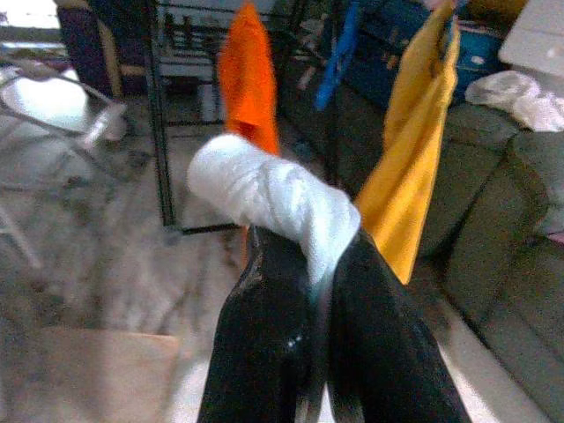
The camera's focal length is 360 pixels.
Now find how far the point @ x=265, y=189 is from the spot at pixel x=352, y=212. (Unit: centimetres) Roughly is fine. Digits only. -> 2
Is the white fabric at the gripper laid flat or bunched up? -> Bunched up
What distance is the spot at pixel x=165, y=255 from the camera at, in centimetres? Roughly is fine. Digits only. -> 111
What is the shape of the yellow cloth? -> It is long and narrow, draping down to a pointed lower end.
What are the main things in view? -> Hanging cloths, a dark metal rack, a sofa, a gripper holding white fabric
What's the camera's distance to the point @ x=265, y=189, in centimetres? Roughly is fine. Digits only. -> 7
